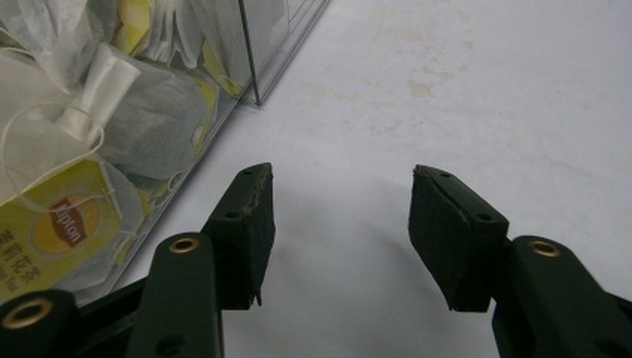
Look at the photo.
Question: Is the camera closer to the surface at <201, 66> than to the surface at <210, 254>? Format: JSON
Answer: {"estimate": false}

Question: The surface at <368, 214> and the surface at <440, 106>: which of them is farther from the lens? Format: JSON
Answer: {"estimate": "surface at <440, 106>"}

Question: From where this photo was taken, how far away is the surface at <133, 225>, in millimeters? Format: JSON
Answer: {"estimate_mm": 102}

